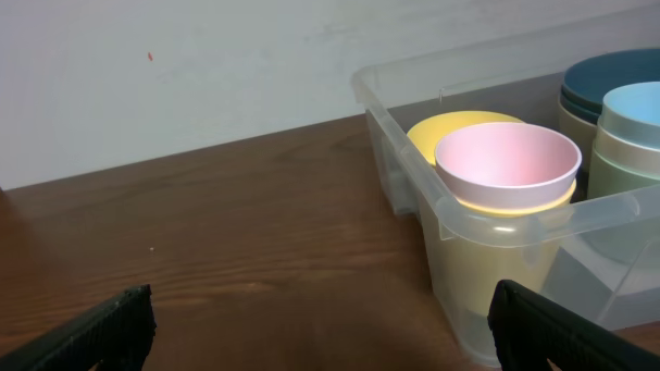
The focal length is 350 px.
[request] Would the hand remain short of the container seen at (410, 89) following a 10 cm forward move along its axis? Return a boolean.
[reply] true
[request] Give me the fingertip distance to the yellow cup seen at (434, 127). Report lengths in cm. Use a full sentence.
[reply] The distance separating the yellow cup seen at (434, 127) from the fingertips is 33.8 cm.
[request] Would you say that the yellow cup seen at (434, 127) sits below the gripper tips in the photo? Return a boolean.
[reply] False.
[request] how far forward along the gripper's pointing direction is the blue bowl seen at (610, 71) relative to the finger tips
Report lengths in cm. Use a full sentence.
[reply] The remaining forward travel before the fingers are even with the blue bowl seen at (610, 71) is 29.0 cm.
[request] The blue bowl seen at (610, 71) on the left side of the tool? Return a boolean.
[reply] false
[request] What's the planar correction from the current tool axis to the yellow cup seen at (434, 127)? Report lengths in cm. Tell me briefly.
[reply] Move 13.3 cm right and 5.3 cm down.
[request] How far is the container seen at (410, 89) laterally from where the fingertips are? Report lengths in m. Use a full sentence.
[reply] The left/right displacement of the container seen at (410, 89) relative to the tool tip is 0.104 m right.
